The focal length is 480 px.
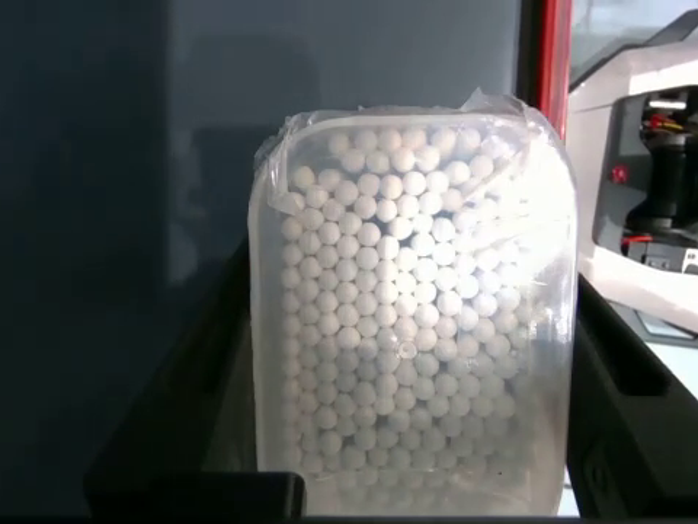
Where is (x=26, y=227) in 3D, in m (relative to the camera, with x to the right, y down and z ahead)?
(-0.133, -0.014, 0.200)

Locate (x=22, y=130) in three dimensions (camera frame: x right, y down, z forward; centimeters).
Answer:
(-13.2, -5.3, 19.7)

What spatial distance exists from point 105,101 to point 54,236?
5.9 centimetres

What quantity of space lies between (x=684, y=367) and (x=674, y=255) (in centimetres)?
24.9

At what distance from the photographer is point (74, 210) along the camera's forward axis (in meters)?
0.20

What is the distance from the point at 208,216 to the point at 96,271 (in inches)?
2.10

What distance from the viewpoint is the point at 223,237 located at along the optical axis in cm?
19.2

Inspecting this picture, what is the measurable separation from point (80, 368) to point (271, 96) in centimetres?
13.8

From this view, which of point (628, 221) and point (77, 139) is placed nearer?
point (77, 139)

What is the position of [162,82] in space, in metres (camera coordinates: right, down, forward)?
(-0.072, -0.069, 0.186)

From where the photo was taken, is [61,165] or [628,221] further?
[628,221]

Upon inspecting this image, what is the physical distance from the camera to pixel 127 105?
189 mm

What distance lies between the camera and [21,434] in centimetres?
21.0

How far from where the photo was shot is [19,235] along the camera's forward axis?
0.20m

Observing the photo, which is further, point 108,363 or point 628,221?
point 628,221

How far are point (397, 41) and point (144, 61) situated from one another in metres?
0.10

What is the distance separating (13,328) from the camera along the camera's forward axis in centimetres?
20.5

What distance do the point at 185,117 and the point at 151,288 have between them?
70 mm

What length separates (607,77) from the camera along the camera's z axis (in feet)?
2.67

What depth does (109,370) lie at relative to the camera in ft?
0.67

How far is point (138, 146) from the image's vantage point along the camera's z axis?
0.19m
